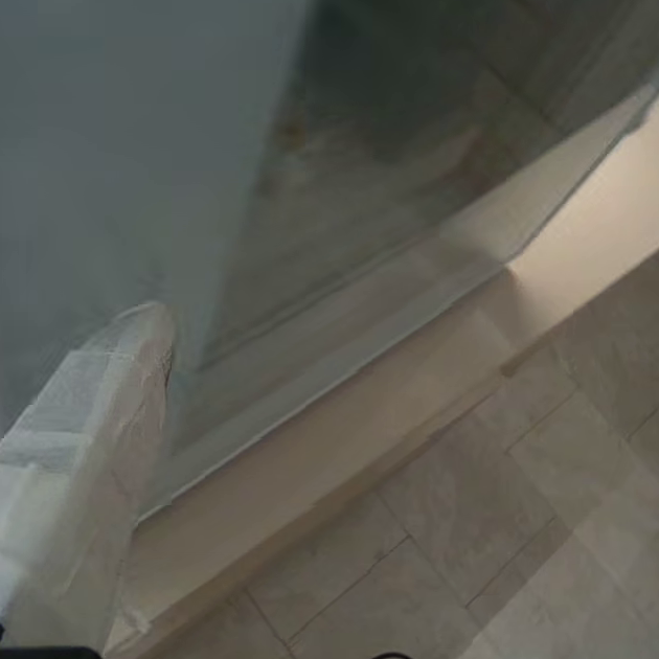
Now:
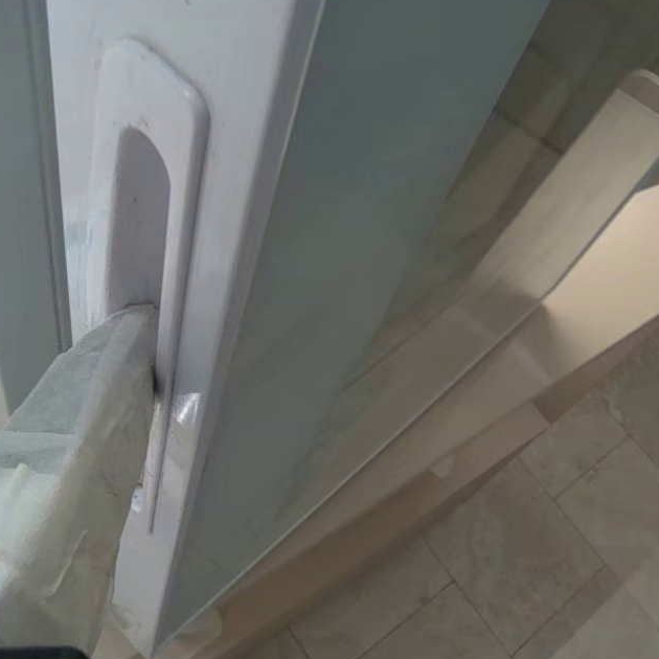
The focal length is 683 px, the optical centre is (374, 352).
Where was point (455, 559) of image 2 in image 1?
[412, 513]
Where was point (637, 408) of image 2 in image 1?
[585, 362]
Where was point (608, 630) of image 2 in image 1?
[558, 576]
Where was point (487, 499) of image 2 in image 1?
[442, 454]
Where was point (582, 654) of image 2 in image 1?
[534, 600]
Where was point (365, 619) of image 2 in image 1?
[324, 576]
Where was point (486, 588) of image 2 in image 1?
[442, 541]
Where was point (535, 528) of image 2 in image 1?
[488, 481]
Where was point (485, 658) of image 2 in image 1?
[442, 608]
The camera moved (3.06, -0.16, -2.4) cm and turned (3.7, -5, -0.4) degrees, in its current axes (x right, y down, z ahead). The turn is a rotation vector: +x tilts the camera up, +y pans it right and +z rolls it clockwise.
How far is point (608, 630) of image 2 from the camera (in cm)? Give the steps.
Match in image 1: (558, 576)
Lens distortion: small
With the camera's turn undone = (558, 576) rotated by (-3.7, 5, 0.4) degrees = (627, 635)
Shift in x = 627 − 608 = 19 px
Pixels from centre = 627 − 374 = 253 px
Depth = (focal length × move right − pixels from centre × move ahead) ÷ shift = (683 × 3.06 − 253 × (-2.4)) ÷ 19 = (2089.98 − (-607.2)) ÷ 19 = 2697.18 ÷ 19 = 142.0 cm
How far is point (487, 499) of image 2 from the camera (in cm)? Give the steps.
Match in image 1: (442, 454)
Lens distortion: small
With the camera's turn undone = (442, 454) rotated by (-3.7, 5, 0.4) degrees = (503, 502)
Shift in x = 503 − 487 = 16 px
Pixels from centre = 503 − 374 = 129 px
Depth = (focal length × move right − pixels from centre × move ahead) ÷ shift = (683 × 3.06 − 129 × (-2.4)) ÷ 16 = (2089.98 − (-309.6)) ÷ 16 = 2399.58 ÷ 16 = 150.0 cm
